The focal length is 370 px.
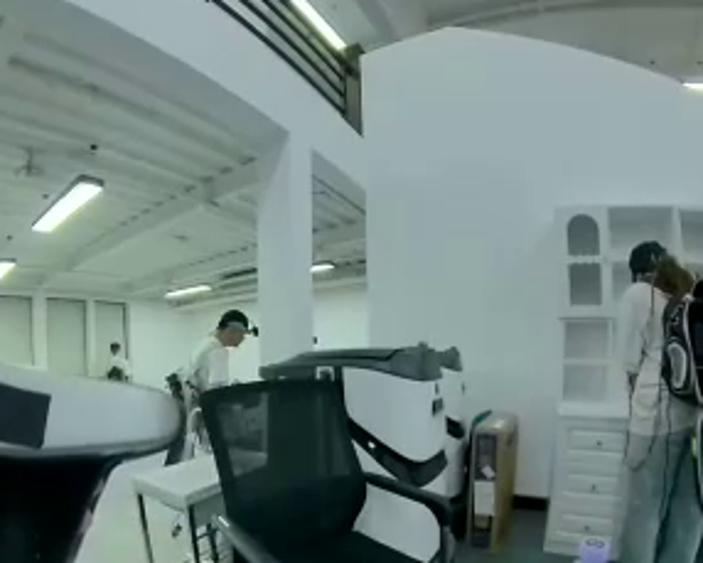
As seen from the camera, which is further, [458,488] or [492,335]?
[492,335]

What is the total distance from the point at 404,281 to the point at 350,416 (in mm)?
1563

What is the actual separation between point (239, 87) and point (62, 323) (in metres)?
5.00

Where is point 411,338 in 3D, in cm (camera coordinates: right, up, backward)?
(42.0, -38.0, -253.3)

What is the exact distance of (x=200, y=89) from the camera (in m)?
1.79

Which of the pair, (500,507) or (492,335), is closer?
(500,507)

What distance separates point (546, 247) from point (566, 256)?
247 mm

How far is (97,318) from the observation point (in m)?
4.73

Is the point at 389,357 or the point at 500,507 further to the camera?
the point at 500,507

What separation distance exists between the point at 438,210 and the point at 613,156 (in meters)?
1.18

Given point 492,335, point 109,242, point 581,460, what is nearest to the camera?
point 581,460

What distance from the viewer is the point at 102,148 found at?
2333 millimetres

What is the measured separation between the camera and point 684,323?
1071mm

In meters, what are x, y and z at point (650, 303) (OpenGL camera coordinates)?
(1.135, -0.018, -1.215)

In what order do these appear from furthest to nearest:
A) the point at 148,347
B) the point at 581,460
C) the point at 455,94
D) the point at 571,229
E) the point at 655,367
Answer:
1. the point at 148,347
2. the point at 455,94
3. the point at 571,229
4. the point at 581,460
5. the point at 655,367

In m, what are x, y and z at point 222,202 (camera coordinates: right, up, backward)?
(-1.119, 0.724, -3.250)

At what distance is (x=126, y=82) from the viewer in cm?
182.2

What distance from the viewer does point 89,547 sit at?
165.5 centimetres

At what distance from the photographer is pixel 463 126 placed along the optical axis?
103.04 inches

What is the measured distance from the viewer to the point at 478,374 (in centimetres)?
227.2

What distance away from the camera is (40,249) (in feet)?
12.60

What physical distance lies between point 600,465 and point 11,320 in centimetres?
685.6

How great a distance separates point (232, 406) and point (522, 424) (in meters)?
1.89
